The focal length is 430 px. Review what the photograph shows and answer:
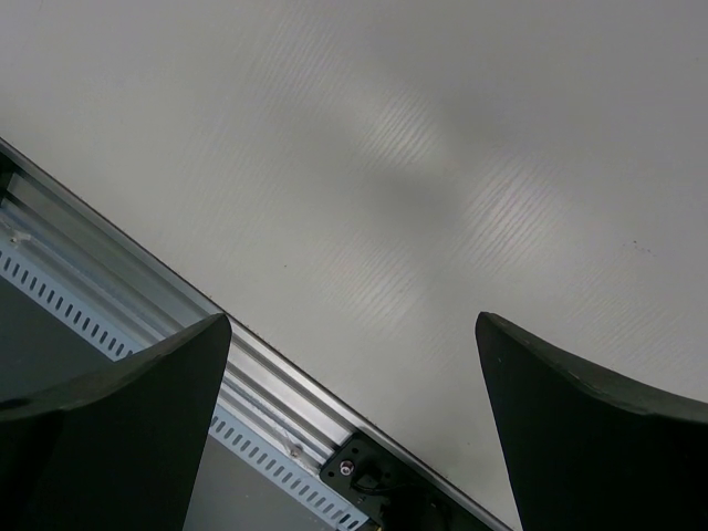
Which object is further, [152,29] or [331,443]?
[331,443]

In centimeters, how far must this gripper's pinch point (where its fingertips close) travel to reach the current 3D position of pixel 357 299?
22.7

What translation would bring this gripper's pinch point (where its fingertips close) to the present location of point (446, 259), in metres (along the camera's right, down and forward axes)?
(0.075, -0.027, 0.203)

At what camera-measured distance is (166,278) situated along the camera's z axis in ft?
1.328

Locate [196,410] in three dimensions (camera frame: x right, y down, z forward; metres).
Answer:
(-0.045, 0.039, 0.121)

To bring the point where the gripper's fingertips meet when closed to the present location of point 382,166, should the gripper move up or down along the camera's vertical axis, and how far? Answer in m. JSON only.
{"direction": "up", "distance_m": 0.100}

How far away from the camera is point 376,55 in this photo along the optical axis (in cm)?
31.7

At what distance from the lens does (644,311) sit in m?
0.336

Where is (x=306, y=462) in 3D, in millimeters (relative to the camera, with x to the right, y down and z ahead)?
(-49, 194, 435)

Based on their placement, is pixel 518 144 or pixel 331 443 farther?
pixel 331 443

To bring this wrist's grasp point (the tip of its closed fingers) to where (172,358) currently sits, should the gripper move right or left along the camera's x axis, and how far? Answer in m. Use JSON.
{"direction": "left", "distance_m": 0.044}

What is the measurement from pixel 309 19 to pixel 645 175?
0.271 m

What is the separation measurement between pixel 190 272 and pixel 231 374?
0.108 meters

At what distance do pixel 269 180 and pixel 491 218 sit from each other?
0.183m

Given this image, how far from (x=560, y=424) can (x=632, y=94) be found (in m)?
0.297

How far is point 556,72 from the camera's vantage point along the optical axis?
11.81 inches

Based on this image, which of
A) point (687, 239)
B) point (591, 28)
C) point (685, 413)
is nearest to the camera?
point (685, 413)

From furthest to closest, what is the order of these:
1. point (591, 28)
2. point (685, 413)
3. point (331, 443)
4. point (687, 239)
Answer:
point (331, 443)
point (687, 239)
point (591, 28)
point (685, 413)

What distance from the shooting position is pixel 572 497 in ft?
0.282

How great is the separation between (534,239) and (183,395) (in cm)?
29.5

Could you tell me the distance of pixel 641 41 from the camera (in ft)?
0.939

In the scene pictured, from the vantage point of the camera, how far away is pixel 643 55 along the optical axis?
288 mm

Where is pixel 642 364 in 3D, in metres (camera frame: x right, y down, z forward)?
(0.234, 0.076, 0.348)

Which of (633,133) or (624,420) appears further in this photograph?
(633,133)

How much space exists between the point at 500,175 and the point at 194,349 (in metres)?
0.275

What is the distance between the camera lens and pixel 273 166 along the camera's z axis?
1.166 feet

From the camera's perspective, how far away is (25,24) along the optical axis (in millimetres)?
361
